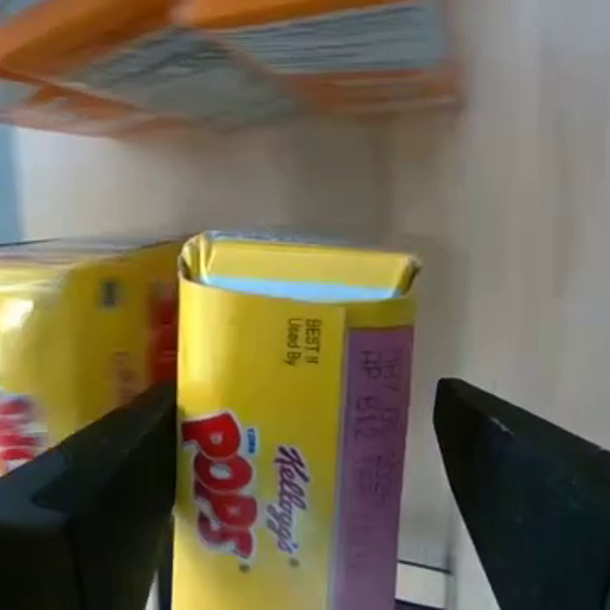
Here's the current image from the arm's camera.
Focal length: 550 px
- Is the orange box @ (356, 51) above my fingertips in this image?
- Yes.
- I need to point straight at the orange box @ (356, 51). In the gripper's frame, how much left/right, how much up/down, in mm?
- Shift 7 millimetres right and 66 millimetres up.
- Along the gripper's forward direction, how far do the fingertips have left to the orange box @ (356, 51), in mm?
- 18 millimetres from the fingertips.
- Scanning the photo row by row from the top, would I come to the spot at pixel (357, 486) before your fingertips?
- No.
